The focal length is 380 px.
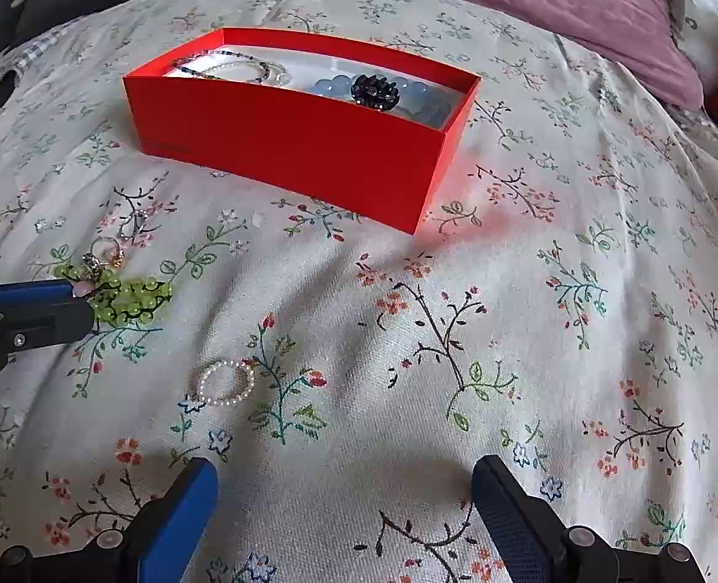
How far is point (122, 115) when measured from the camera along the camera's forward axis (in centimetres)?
21.7

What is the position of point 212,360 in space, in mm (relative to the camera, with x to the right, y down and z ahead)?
(-55, 25, 132)

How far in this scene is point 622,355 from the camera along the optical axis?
0.487 feet

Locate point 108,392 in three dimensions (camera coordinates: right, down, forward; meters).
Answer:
(-0.096, 0.035, 0.117)

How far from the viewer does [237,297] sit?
0.146 m

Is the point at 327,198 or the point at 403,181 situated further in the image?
the point at 327,198

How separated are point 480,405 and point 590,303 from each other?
0.086 m

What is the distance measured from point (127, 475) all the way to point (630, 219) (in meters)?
0.312

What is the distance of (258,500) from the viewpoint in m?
0.100

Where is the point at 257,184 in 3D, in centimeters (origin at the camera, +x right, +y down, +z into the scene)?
(-5.1, -5.6, 18.4)

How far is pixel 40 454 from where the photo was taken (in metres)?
0.095

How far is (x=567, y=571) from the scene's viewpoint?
5.3 centimetres

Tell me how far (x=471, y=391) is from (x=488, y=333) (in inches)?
1.10

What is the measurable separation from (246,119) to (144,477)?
0.509 feet

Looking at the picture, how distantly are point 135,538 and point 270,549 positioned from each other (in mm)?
45

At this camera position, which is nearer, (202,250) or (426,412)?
(426,412)

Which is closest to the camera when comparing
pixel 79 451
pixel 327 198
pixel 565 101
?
pixel 79 451

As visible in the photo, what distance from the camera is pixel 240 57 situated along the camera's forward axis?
0.208m

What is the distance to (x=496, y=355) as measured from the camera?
0.140 m

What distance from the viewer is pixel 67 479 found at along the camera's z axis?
93mm

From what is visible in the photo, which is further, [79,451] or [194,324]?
[194,324]

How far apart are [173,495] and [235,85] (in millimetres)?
160

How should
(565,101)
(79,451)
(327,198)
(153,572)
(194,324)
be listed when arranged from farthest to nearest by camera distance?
(565,101) → (327,198) → (194,324) → (79,451) → (153,572)
